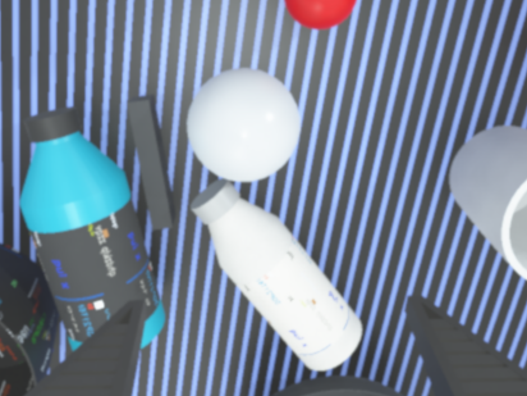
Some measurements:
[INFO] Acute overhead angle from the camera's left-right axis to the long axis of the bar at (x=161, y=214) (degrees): 84
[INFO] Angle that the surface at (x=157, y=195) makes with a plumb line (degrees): 89
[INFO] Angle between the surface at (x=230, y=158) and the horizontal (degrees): 24
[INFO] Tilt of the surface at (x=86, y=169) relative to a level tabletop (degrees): 55
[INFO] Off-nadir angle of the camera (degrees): 22
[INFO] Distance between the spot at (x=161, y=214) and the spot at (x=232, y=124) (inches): 3.8
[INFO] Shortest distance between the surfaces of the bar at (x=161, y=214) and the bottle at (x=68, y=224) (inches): 0.3
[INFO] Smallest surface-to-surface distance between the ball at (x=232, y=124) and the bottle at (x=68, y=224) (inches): 1.9
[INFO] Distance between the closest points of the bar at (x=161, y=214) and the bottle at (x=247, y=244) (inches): 0.6
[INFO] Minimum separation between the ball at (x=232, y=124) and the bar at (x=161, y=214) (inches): 0.9
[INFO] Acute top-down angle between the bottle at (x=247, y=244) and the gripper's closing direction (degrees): 54
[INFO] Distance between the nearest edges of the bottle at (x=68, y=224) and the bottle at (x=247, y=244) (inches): 1.4
